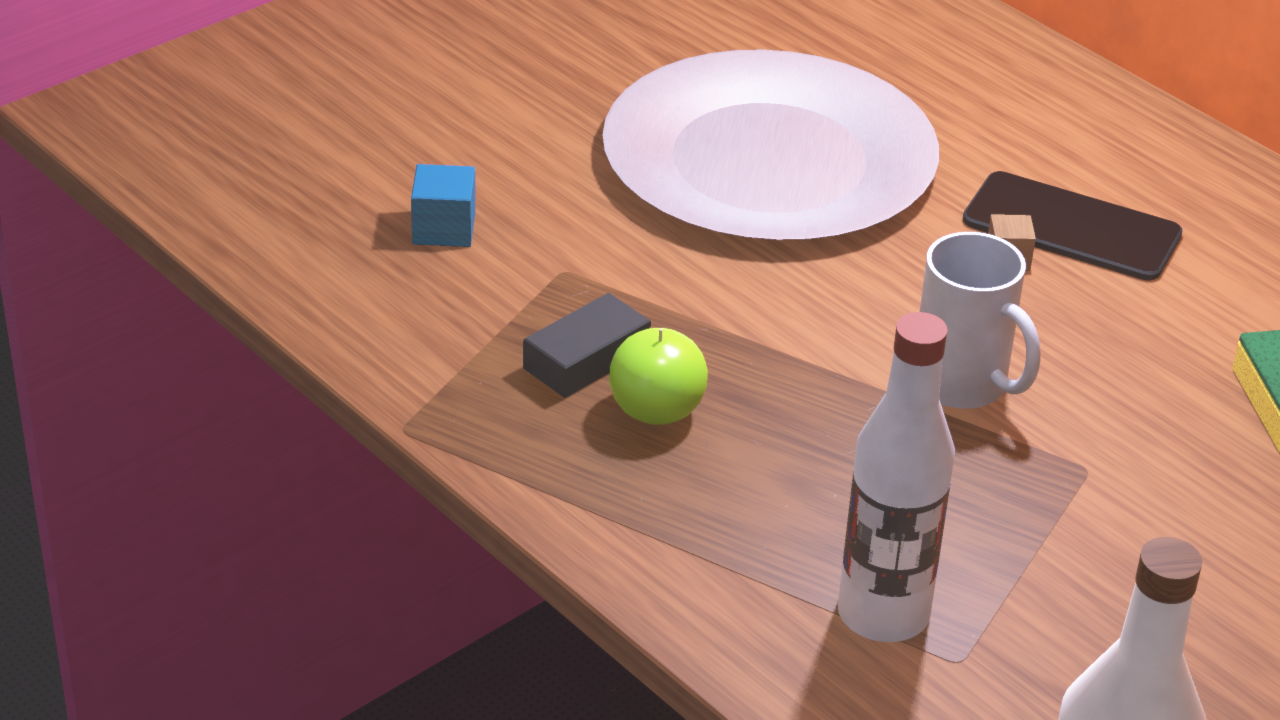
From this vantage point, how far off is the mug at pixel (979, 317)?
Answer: ~1.74 metres
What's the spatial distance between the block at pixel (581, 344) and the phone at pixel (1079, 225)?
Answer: ~0.43 metres
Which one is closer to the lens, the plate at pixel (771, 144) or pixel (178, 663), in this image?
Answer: the plate at pixel (771, 144)
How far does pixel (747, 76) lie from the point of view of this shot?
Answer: ~2.10 metres
